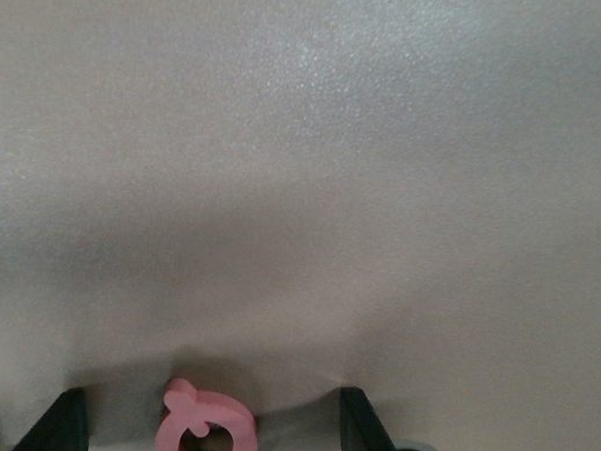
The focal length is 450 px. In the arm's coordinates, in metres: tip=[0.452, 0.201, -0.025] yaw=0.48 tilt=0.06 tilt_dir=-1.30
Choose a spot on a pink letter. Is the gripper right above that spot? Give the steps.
Pink letter: at (208, 449)
Spot straight below the gripper: (214, 399)
Offset right in the picture: about -0.001 m
Offset up in the picture: about -0.008 m
Picture right, in the arm's axes = (cos(yaw), sin(yaw)) = (cos(0.48), sin(0.48)) = (0.887, 0.462)
Picture up, in the arm's axes = (-sin(yaw), cos(yaw)) = (-0.462, 0.887)
Move = offset right * picture right + offset up * picture up = -0.001 * (0.887, 0.462) + (-0.008) * (-0.462, 0.887) = (0.003, -0.008) m
Target = tip + move = (0.452, 0.201) + (0.003, -0.008) = (0.455, 0.193) m
Distance to move = sqrt(0.003^2 + (-0.008)^2) = 0.009 m
Lined up (within 0.02 m)? 0.009 < 0.02, so yes
